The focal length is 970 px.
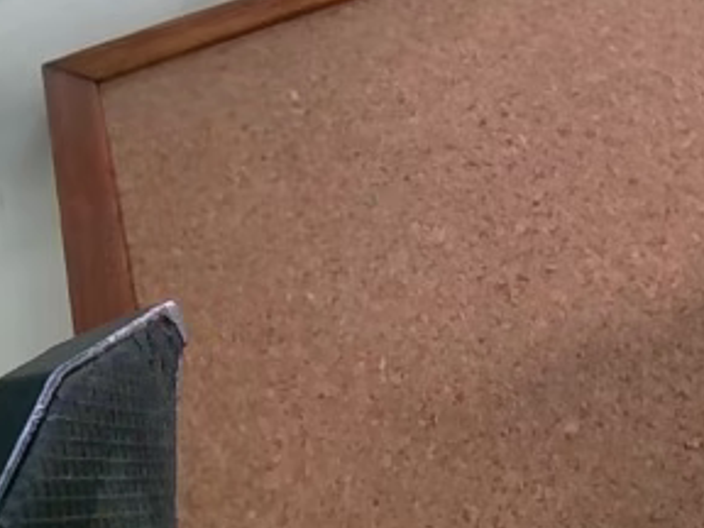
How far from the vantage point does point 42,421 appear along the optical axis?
0.243ft

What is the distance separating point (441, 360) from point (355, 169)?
7.0cm

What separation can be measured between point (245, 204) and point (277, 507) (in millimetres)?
94

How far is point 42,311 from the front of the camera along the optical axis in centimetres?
28.4

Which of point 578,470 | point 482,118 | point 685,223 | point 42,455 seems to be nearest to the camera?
point 42,455

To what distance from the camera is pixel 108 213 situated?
11.37 inches

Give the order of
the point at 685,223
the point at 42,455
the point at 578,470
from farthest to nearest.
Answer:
1. the point at 685,223
2. the point at 578,470
3. the point at 42,455

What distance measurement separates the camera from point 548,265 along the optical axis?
0.255 m

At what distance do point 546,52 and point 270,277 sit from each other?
0.115 m

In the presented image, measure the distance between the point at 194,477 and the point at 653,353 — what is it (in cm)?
11.7

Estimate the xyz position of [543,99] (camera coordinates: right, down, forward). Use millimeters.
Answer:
(59, -50, 290)

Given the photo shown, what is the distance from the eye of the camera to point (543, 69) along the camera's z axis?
29.7cm

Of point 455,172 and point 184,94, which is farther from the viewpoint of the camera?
point 184,94

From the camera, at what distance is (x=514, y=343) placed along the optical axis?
243 mm

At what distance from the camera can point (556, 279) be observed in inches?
9.91

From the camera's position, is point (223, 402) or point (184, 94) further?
point (184, 94)

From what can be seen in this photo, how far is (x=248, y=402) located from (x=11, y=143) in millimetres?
140

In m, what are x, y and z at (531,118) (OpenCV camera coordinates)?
(0.054, -0.044, 0.286)

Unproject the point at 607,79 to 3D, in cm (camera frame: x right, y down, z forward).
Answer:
(7.9, -5.7, 29.1)

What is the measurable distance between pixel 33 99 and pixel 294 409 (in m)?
0.163

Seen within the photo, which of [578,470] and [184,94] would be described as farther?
[184,94]

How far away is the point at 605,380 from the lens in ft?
0.766

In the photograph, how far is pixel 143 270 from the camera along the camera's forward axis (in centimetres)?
27.6
